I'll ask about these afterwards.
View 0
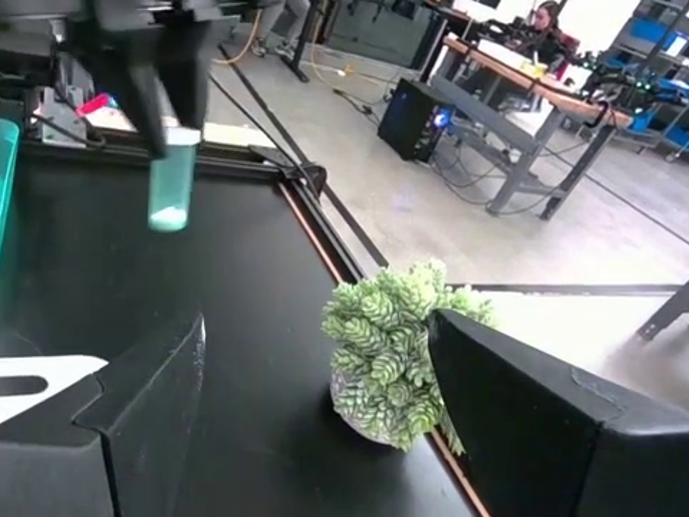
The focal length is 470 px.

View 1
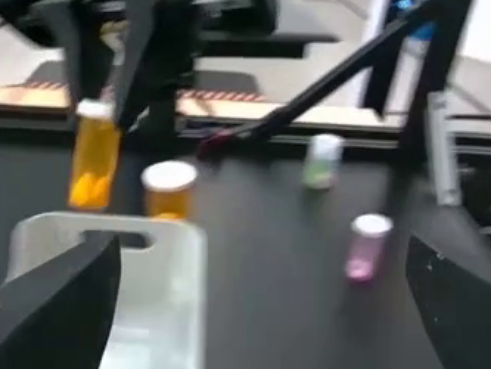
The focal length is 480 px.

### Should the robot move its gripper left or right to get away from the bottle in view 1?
right

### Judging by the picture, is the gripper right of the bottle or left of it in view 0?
right

